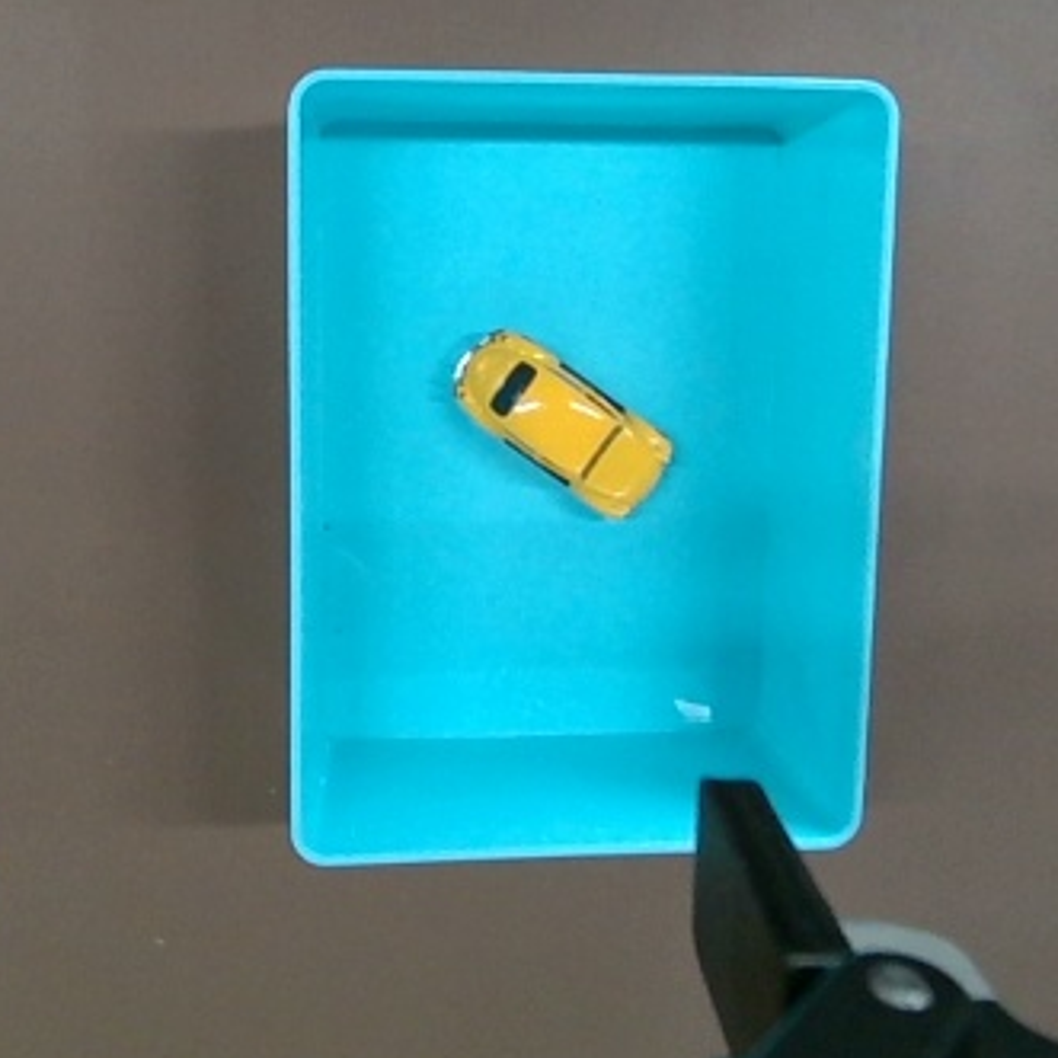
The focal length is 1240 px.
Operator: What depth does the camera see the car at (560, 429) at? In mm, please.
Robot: Looks like 544 mm.
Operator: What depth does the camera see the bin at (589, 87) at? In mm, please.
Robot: Looks like 489 mm.
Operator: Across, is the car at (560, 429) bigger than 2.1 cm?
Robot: yes
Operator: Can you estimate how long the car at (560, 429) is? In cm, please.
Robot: 10.4 cm or so.
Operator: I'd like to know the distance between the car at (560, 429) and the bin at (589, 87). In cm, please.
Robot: That's roughly 14.9 cm.
